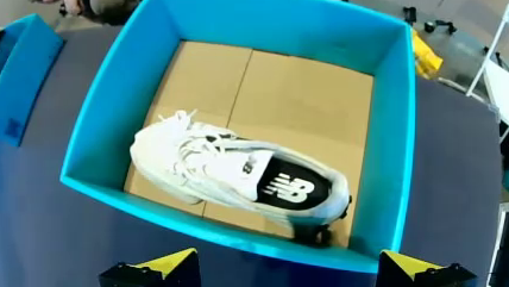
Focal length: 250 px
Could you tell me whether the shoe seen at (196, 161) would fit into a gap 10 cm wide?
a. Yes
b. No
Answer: a
